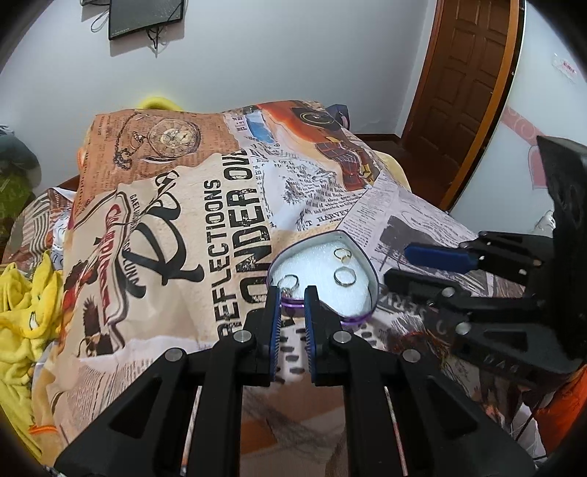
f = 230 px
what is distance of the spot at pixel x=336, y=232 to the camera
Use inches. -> 9.2
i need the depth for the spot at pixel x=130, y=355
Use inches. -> 4.7
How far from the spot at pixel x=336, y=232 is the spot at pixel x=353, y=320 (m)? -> 0.096
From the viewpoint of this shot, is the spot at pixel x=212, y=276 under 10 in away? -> Yep.
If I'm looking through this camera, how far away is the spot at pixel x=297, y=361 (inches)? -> 6.4
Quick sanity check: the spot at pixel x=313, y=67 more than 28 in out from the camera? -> Yep.
